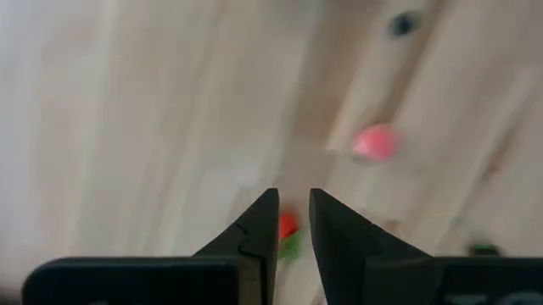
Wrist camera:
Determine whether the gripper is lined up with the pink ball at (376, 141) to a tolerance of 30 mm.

no

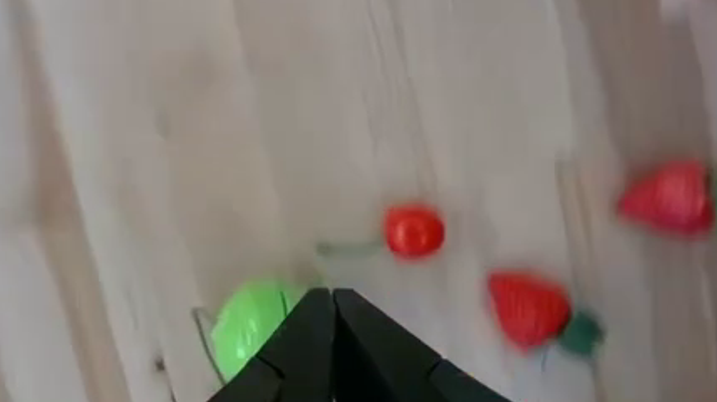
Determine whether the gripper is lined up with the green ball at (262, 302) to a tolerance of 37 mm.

no

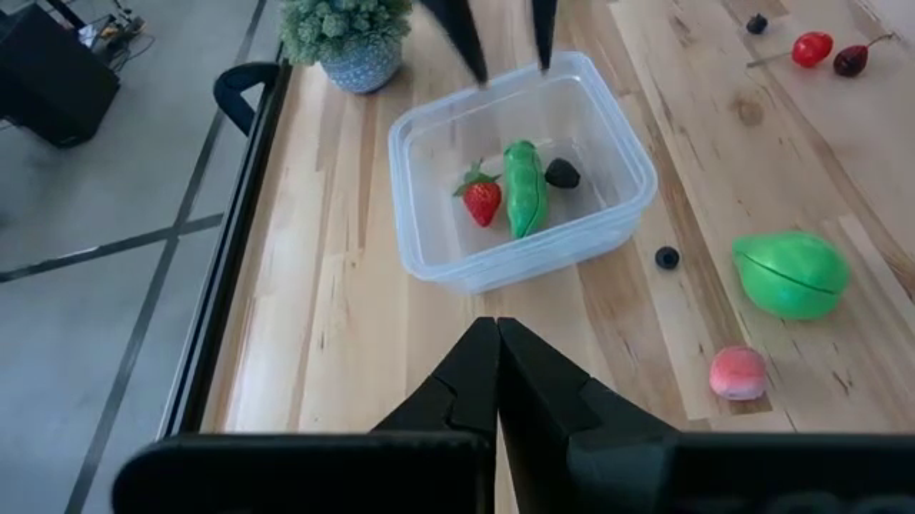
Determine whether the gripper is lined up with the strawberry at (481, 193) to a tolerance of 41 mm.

yes

